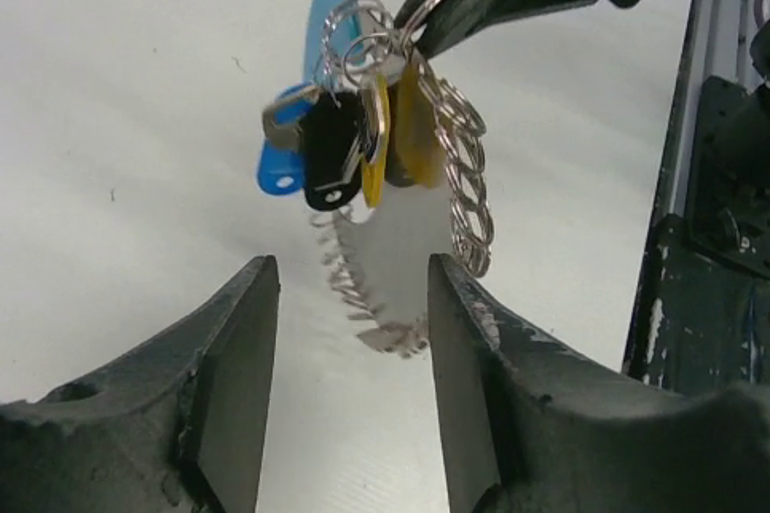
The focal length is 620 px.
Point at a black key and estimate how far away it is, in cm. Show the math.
Location: (330, 128)
Endpoints: (331, 96), (331, 209)
Size in pixels = 209 - 96 = 113 px
True size: about 3.4 cm
Distance = focal length * true size / size in pixels = 620 * 3.4 / 113 = 18.7 cm
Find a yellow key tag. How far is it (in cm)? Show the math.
Location: (420, 152)
Endpoints: (401, 78), (427, 186)
Size in pixels = sqrt((427 - 401)^2 + (186 - 78)^2) = 111 px
True size: about 3.0 cm
Distance = focal length * true size / size in pixels = 620 * 3.0 / 111 = 16.8 cm
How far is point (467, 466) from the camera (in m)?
0.09
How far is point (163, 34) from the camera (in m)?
0.45
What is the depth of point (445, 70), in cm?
48.1
